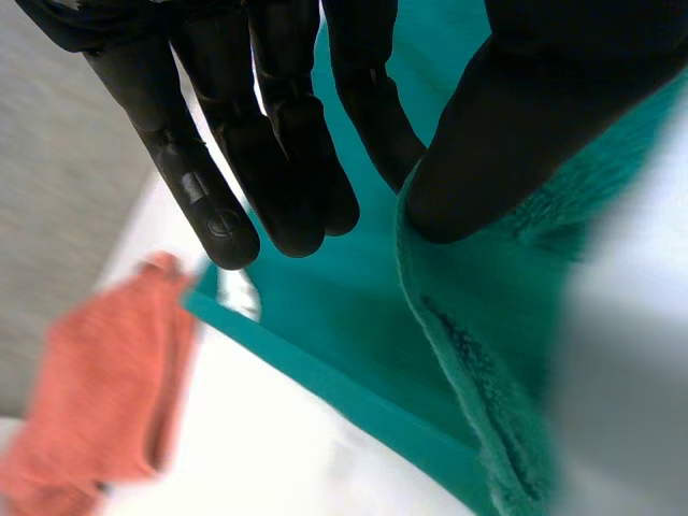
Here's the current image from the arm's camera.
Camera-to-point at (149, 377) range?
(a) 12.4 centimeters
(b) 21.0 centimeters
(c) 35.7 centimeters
c
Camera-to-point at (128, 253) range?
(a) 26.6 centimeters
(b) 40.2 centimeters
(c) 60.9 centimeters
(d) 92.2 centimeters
c
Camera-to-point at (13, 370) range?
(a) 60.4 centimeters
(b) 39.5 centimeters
a
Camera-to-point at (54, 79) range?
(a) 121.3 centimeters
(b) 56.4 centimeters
b
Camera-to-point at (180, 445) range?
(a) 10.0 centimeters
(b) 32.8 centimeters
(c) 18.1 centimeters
b
